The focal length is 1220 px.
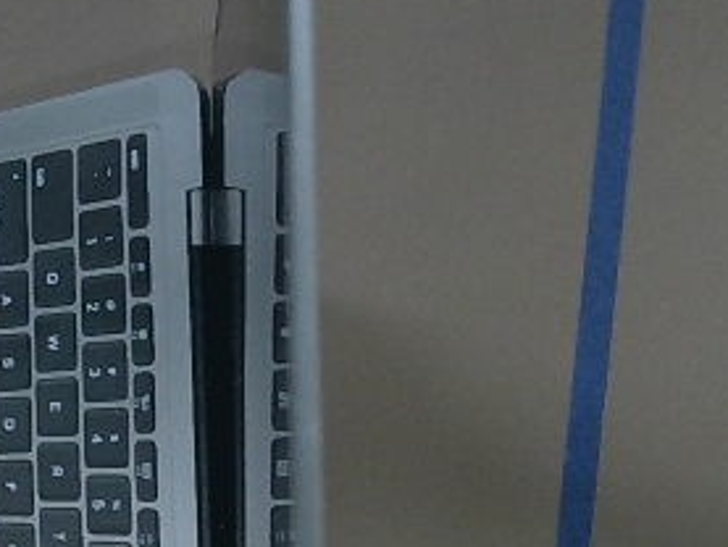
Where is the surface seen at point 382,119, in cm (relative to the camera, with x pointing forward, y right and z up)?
(39.6, 0.5, 4.8)

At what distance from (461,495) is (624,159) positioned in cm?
11.2

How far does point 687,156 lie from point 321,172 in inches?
4.31

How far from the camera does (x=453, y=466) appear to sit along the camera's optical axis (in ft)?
1.254

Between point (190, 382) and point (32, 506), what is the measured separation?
0.073 metres

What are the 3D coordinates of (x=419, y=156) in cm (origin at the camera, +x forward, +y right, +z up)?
(39.3, 1.7, 3.6)

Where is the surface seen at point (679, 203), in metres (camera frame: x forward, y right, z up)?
(0.378, 0.092, 0.020)

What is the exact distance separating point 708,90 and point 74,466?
8.70 inches

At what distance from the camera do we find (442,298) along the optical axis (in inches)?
15.26

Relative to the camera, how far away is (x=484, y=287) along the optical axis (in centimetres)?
38.6

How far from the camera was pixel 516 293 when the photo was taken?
0.384 m

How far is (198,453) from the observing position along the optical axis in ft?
1.159

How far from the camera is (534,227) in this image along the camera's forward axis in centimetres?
38.5

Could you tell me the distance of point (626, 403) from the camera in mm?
376

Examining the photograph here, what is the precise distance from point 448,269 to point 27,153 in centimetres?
14.1

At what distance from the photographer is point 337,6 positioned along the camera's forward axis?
40.1 cm

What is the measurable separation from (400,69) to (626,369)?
11.6 centimetres

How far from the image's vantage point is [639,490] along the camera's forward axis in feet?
1.223
